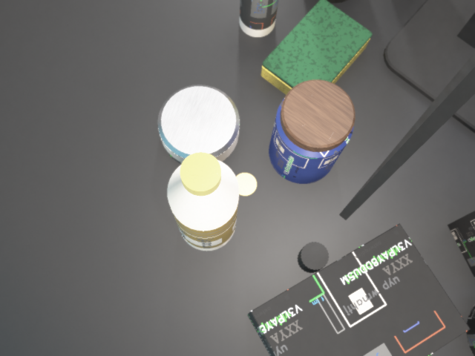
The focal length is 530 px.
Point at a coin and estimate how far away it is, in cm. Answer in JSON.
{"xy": [246, 184], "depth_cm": 56.5}
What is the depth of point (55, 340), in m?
0.516
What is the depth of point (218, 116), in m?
0.551
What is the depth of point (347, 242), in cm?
55.2
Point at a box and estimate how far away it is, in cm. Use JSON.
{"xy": [363, 306], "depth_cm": 46.6}
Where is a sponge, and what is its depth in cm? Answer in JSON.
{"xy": [316, 48], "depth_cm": 58.4}
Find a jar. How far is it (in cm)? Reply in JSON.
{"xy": [311, 130], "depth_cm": 46.8}
